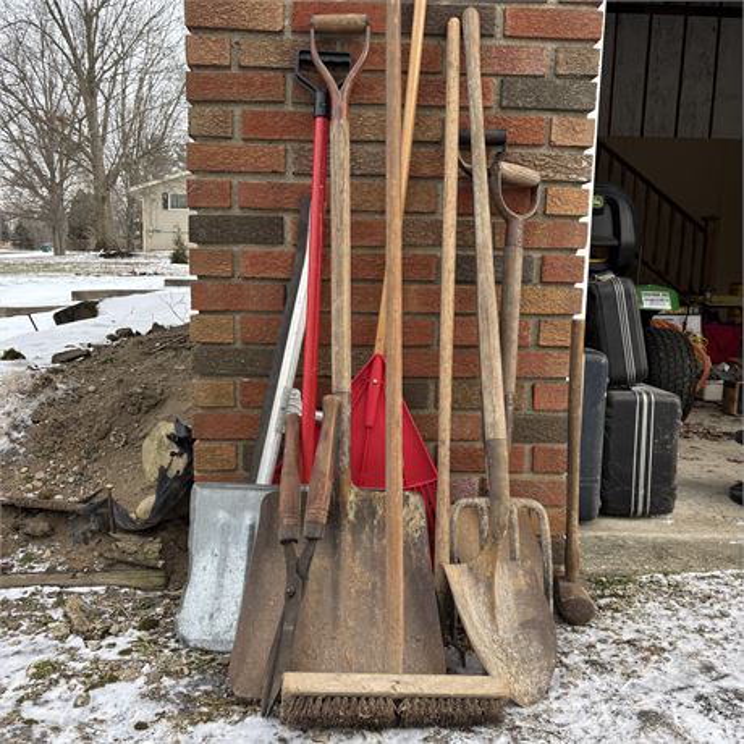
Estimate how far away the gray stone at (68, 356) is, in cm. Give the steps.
Edges: (50, 361), (90, 350)
True span ≈ 23.5 cm
Apparent span = √((90 − 50)² + (361 − 350)²) = 41 px
Focal length ≈ 770 px
Depth = focal length × true span ÷ apparent span = 770 × 23.5 ÷ 41 = 441.3 cm
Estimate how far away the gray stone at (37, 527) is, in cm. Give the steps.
Edges: (21, 527), (53, 527)
True span ≈ 11.1 cm
Apparent span = 53 − 21 = 32 px
Depth = focal length × true span ÷ apparent span = 770 × 11.1 ÷ 32 = 267.1 cm
